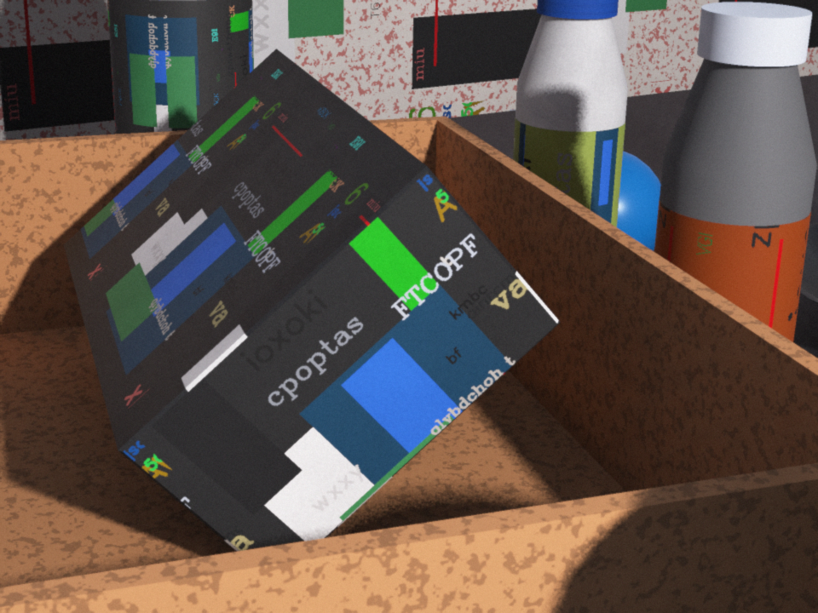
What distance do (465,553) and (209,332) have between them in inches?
4.72

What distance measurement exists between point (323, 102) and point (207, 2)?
0.17 meters

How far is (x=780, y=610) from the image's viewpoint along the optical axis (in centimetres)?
25.4

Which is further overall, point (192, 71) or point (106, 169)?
point (192, 71)

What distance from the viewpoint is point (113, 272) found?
1.308ft

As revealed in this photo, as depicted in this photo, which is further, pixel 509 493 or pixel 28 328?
pixel 28 328

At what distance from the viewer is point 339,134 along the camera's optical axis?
358 millimetres

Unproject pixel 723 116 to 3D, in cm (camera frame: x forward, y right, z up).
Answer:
(36.2, 8.7, 5.3)

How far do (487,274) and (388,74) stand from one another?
0.54m

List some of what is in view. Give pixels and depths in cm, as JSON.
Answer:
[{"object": "box", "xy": [290, 311], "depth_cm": 31.1}]

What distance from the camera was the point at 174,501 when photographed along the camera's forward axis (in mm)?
376

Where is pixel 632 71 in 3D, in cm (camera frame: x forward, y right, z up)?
(94.7, 16.1, 17.0)

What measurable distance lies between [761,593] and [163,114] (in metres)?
0.36

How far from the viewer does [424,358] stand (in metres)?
0.33

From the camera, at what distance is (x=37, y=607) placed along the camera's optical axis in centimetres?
20.3

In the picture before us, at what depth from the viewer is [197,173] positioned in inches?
16.24

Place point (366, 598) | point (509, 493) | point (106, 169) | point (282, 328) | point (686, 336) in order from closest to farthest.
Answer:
point (366, 598) → point (282, 328) → point (686, 336) → point (509, 493) → point (106, 169)

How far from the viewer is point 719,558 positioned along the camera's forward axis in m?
0.24
